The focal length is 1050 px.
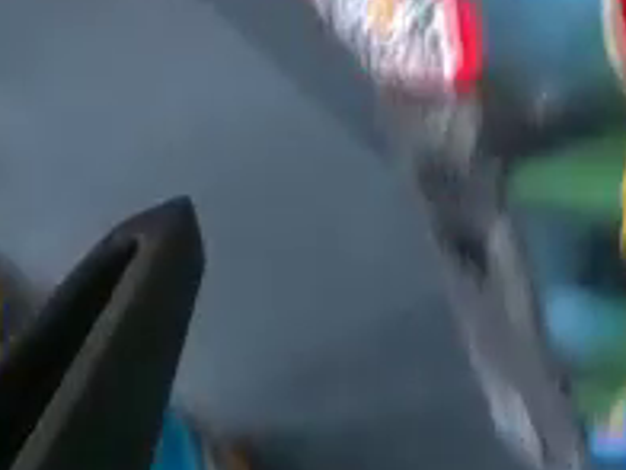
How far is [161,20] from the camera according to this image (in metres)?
0.35

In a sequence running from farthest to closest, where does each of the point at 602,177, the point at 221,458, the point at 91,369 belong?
the point at 221,458 > the point at 602,177 > the point at 91,369

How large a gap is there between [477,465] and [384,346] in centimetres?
4.2

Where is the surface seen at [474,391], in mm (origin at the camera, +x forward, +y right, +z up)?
(247, 39, -38)

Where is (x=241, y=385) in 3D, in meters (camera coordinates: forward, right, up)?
(0.270, -0.017, -0.038)

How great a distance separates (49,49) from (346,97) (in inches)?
4.27

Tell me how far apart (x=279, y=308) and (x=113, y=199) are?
68 millimetres

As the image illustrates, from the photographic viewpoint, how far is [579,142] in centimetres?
11.9

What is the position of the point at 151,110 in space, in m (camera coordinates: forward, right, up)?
(0.333, -0.047, 0.038)

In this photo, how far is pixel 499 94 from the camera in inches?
4.49

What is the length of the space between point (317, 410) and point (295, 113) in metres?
0.10

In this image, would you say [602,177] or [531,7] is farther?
[602,177]

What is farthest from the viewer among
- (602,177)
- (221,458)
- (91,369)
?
(221,458)

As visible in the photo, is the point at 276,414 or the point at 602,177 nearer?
the point at 602,177

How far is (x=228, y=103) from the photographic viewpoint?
325 millimetres

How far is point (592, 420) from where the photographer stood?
184 millimetres

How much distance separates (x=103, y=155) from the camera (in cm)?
32.9

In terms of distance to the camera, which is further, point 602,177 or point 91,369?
point 602,177

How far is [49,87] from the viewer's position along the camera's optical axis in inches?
13.86

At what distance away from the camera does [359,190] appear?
0.29 metres

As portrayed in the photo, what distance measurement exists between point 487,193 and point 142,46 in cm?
23.6

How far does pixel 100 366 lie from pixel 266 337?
178mm

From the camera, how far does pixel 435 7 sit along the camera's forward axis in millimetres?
104
